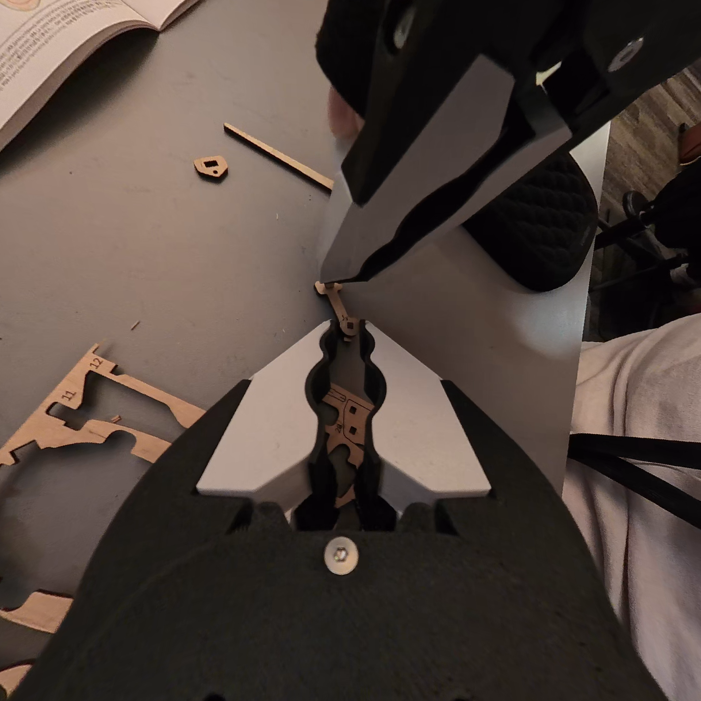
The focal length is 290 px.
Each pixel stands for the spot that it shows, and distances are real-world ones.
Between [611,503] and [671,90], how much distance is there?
3.743m

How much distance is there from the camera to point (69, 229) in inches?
4.72

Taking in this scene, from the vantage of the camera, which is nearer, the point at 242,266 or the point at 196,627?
the point at 196,627

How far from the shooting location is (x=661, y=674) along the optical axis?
0.164 m

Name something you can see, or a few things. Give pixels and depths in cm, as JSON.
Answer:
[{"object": "open booklet", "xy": [57, 38], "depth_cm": 11.7}, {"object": "grey table", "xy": [171, 246], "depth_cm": 13.3}, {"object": "thin stick", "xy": [276, 155], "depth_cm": 15.8}, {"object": "thin wooden link", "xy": [336, 300], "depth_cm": 15.6}]

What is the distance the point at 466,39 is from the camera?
0.167 feet

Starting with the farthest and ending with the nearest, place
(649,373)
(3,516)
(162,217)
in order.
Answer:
(649,373) → (162,217) → (3,516)

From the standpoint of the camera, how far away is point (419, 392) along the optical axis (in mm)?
90

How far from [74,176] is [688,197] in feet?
4.828

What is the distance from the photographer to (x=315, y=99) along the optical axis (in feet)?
0.584

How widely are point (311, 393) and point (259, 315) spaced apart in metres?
0.067

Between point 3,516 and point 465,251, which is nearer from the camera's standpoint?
point 3,516

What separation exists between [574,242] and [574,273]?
0.074 ft

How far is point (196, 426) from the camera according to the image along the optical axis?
0.080 m

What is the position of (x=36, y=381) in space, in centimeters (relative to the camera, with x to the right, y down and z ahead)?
(-11.5, 1.1, 10.8)

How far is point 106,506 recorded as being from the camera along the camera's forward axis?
0.108 metres

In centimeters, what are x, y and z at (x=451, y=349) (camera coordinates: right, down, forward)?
(6.3, -0.1, 18.3)

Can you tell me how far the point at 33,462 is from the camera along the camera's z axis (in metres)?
0.103
